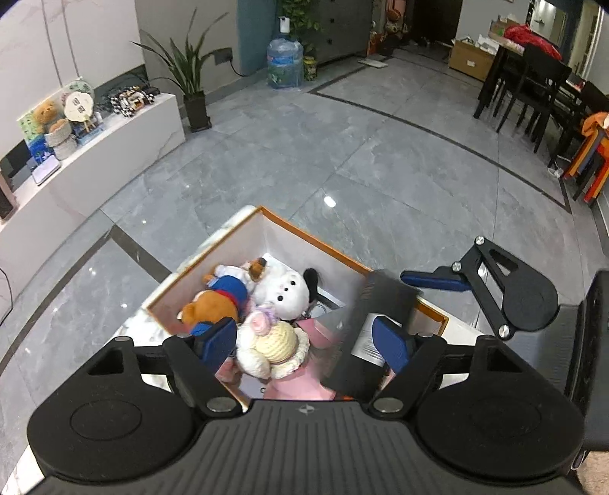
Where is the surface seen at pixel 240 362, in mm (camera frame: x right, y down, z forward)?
(-70, 114, 284)

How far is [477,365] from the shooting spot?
70mm

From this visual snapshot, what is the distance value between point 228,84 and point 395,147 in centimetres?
127.6

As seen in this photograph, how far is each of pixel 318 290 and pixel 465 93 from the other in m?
2.918

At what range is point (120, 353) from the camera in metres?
0.077

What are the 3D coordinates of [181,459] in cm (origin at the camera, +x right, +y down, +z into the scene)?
(-2.5, 4.1, 4.2)

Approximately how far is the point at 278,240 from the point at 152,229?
86.6 cm

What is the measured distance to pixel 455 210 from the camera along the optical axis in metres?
1.155

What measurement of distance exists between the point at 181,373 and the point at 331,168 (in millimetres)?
1292

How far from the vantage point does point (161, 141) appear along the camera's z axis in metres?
1.273

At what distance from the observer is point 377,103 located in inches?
69.82

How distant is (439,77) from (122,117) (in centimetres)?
304.8

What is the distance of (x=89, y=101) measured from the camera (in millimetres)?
901

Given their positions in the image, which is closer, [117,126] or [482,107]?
[117,126]

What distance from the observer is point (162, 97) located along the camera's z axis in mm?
1166

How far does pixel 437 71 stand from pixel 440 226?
9.056ft

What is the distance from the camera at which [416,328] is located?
1.021 feet

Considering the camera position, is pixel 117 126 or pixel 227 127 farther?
pixel 227 127

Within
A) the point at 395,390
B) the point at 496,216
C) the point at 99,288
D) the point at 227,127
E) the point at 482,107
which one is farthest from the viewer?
the point at 482,107

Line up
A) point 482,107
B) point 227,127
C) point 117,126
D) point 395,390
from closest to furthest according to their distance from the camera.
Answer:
point 395,390
point 117,126
point 227,127
point 482,107

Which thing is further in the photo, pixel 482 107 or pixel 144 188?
pixel 482 107

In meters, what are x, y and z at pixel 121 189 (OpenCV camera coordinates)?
(-0.927, -0.335, 1.190)

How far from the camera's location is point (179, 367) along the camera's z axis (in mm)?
76
